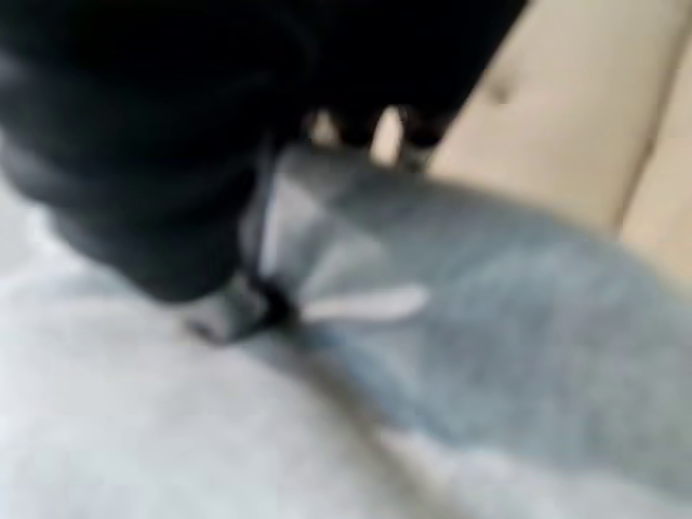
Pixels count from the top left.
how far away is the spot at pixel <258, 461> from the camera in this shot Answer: approximately 0.082m
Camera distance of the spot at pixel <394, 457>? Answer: approximately 0.083m
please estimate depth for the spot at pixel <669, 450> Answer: approximately 0.089m
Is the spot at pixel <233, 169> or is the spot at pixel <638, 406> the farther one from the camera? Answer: the spot at pixel <638, 406>
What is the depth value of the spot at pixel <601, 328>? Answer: approximately 0.099m
